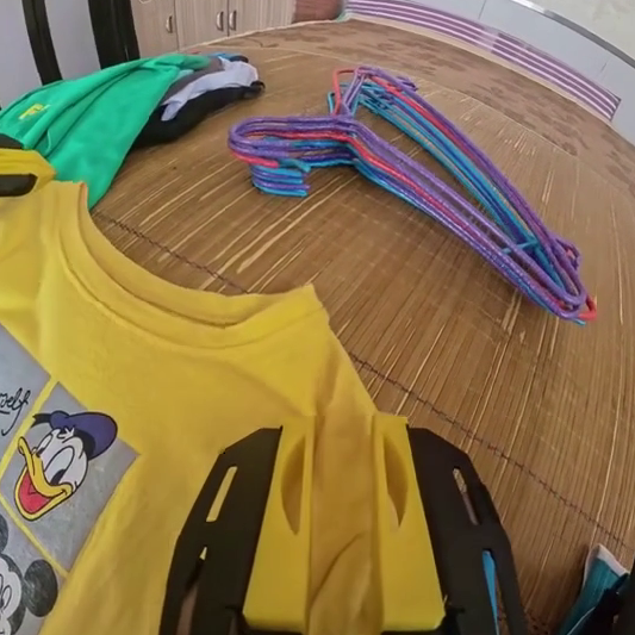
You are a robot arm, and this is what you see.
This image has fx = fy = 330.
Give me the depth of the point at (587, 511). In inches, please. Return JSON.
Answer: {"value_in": 6.6}
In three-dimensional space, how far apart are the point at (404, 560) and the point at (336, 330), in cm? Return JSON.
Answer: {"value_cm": 18.3}
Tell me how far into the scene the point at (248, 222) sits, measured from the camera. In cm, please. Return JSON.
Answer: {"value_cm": 29.5}
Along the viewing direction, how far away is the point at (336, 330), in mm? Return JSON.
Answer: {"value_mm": 233}
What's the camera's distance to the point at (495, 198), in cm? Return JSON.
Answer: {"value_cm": 31.5}
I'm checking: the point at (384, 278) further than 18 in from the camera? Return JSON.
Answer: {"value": false}
